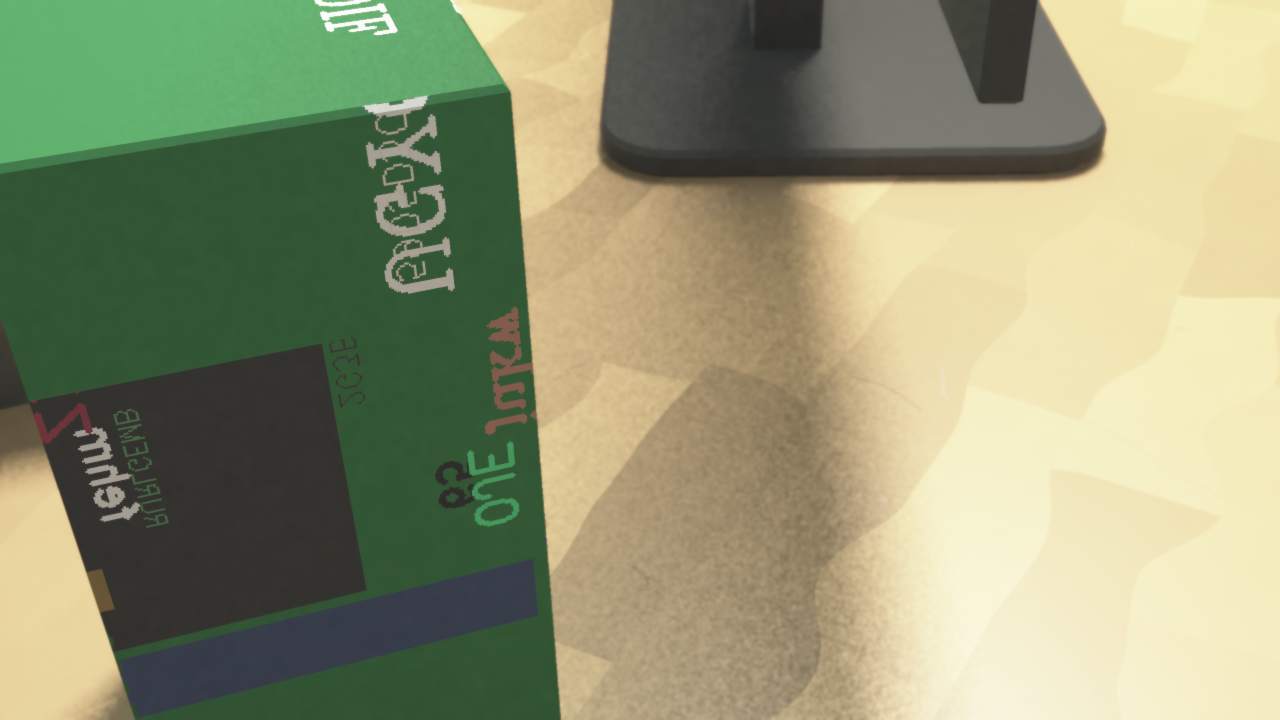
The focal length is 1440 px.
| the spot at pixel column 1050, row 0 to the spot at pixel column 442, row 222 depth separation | 16.3in |
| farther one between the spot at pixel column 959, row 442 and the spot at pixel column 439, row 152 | The spot at pixel column 959, row 442 |
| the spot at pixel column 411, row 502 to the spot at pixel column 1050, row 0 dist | 18.6in |
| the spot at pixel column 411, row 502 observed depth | 7.8in |
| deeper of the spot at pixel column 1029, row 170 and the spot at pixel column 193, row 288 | The spot at pixel column 1029, row 170 |
